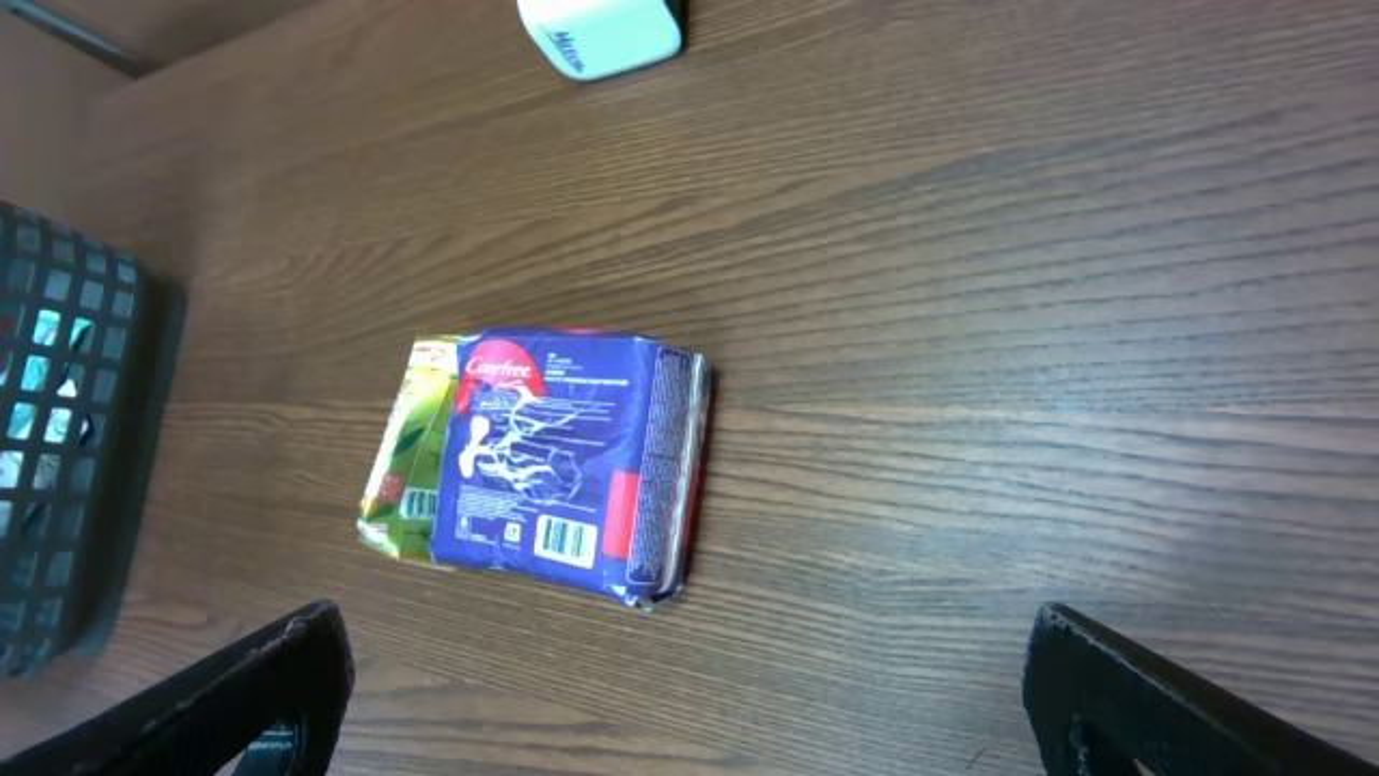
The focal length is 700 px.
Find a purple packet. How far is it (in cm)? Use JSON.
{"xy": [582, 406], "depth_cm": 32.9}
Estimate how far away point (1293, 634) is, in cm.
23.9
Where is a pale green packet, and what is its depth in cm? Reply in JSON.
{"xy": [404, 477], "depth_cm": 37.9}
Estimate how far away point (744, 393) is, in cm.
35.6
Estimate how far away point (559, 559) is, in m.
0.319
